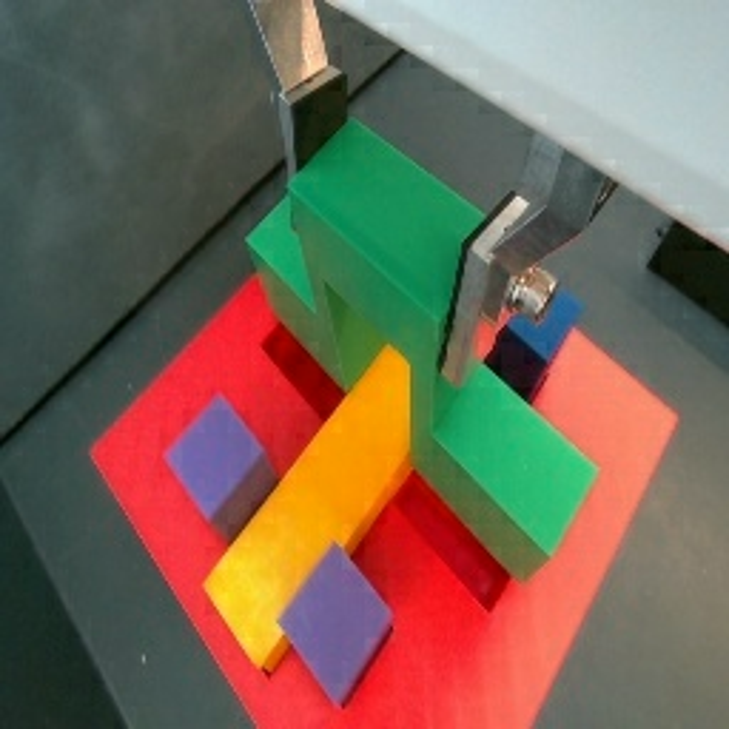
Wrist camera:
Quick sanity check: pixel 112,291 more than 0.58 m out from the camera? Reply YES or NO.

NO

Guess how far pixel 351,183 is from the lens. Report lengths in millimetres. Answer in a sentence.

Pixel 351,183 sits 147 mm from the camera.

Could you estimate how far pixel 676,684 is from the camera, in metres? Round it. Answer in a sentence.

From the lens, pixel 676,684 is about 0.24 m away.

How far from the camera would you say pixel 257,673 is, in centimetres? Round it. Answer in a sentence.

Seen from the camera, pixel 257,673 lies at a depth of 20 cm.

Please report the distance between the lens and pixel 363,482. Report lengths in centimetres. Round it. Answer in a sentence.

Measured from the camera, pixel 363,482 is 20 cm away.

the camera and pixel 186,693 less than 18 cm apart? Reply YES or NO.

NO

